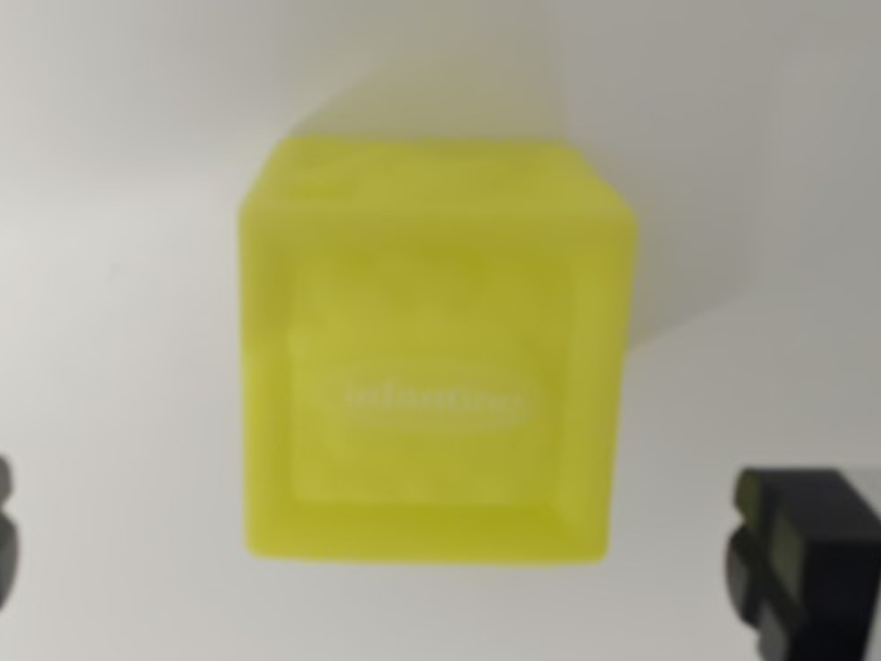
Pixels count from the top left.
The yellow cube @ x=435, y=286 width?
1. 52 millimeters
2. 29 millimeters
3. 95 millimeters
1
